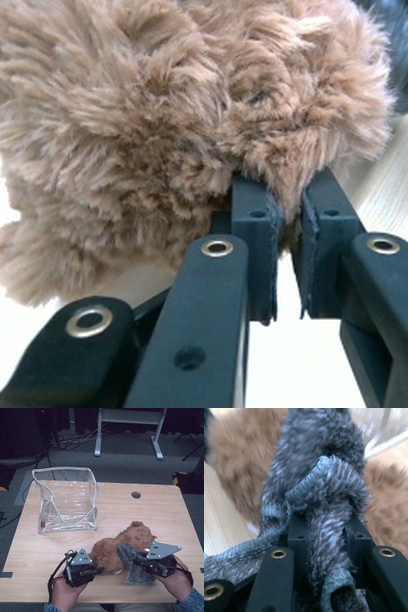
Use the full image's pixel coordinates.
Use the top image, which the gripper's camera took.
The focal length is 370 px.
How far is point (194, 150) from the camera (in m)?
0.097
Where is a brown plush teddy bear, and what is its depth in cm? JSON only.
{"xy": [177, 128], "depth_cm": 9.3}
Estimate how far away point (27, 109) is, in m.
0.094
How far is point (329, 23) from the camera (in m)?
0.091
